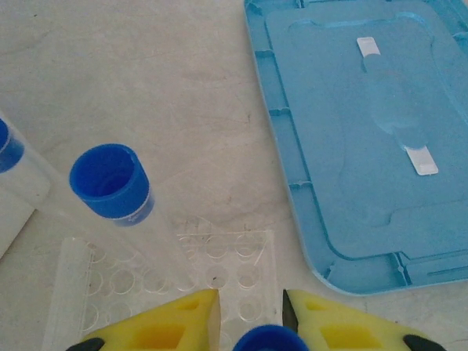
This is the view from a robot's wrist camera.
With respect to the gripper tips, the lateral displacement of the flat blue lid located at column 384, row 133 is 4.7 in to the right.
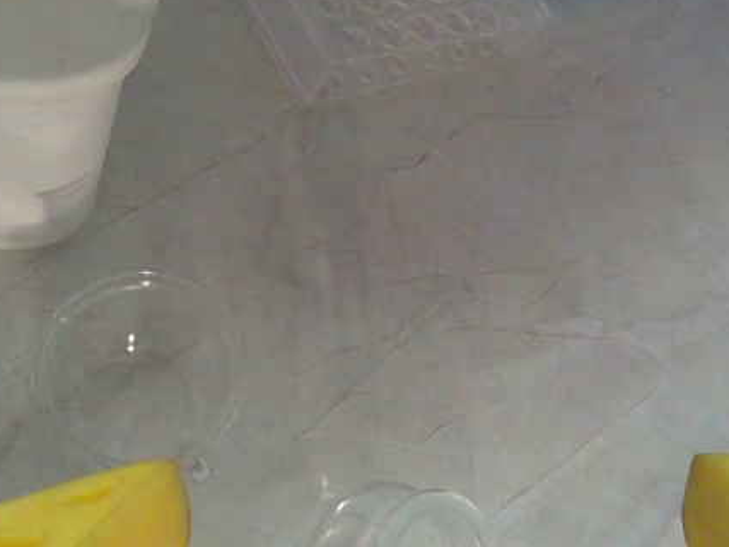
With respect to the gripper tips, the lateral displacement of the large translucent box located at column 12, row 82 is 3.1 in to the left.
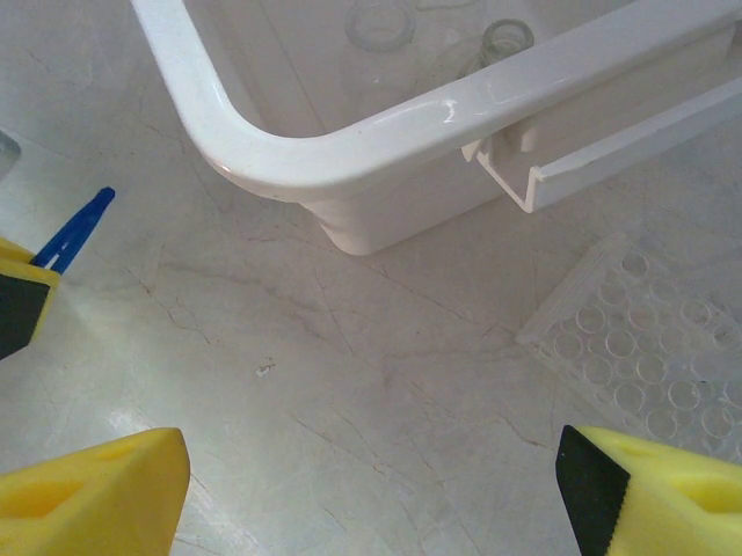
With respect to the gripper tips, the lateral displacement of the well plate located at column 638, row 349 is 5.4 in to the right.
